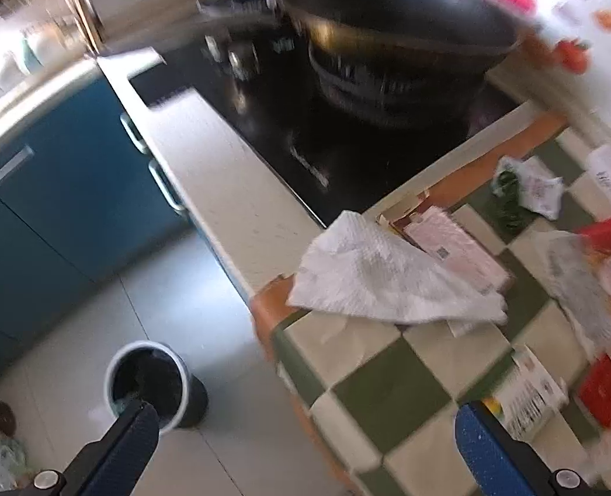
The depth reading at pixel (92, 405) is 99.9 cm.
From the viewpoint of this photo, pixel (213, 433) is 95.1 cm away.
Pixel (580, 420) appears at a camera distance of 24.0 cm.
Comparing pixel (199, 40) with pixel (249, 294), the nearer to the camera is pixel (249, 294).
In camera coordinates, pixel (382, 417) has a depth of 26.3 cm.
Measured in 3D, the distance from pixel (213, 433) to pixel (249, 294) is 83.7 cm.
